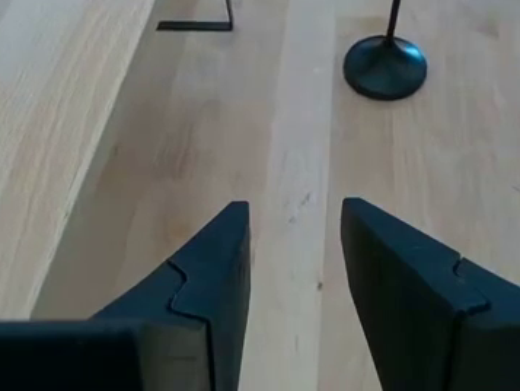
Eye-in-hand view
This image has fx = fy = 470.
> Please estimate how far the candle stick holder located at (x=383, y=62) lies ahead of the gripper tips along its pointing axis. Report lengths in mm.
Roughly 294 mm ahead of the tips.
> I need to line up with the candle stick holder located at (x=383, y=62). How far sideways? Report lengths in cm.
Probably 10.3 cm right.
